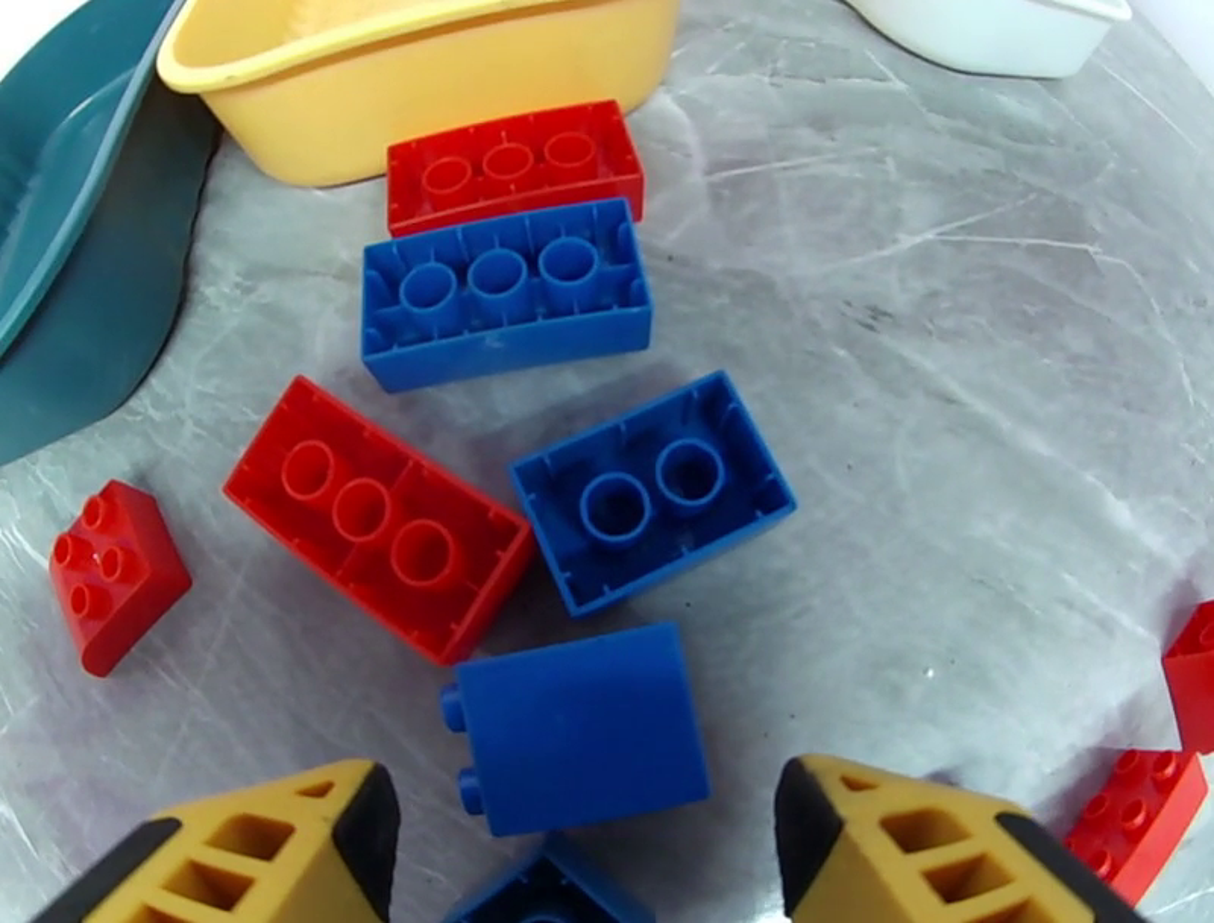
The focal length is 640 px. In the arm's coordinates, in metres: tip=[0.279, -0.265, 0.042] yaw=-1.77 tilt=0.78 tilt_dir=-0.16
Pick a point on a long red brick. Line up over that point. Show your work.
Long red brick: pixel (380, 516)
Where the gripper would land: (604, 780)
Gap right in the image ≈ -0.046 m
Gap up in the image ≈ 0.049 m
Image right, in the arm's axes = (cos(yaw), sin(yaw)) = (cos(-1.77), sin(-1.77)) = (-0.198, -0.980)
Image up, in the arm's axes = (-sin(yaw), cos(yaw)) = (0.980, -0.198)
Move = gap right × image right + gap up × image up = -0.046 × (-0.198, -0.980) + 0.049 × (0.980, -0.198) = (0.057, 0.035) m
New position = tip + move = (0.279, -0.265) + (0.057, 0.035) = (0.336, -0.230) m
Distance to move = √(0.057² + 0.035²) = 0.067 m
Lined up to begin with (within 0.02 m)? 0.067 ≥ 0.02, so no
